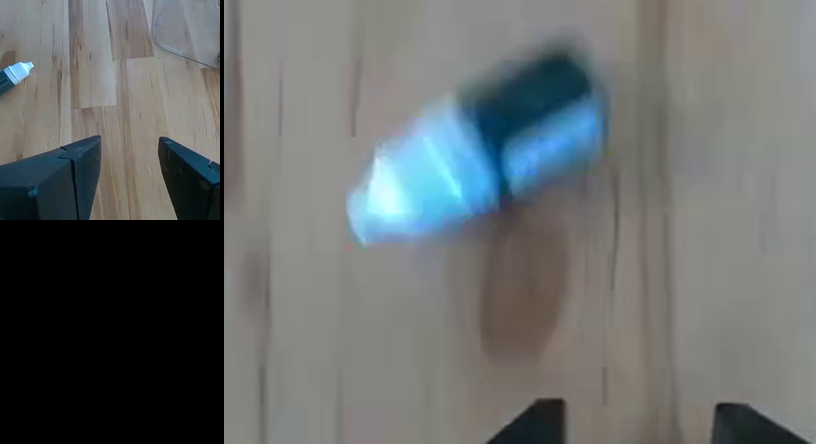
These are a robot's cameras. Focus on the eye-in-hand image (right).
[request] Sanity check: how long is the white cap seen at (419, 176) really?
[reply] I make the white cap seen at (419, 176) about 2.6 cm.
[request] What's the distance to the white cap seen at (419, 176) from the camera position?
[reply] Depth: 13.2 cm.
[request] need width of the white cap seen at (419, 176)
[reply] About 1.7 cm.
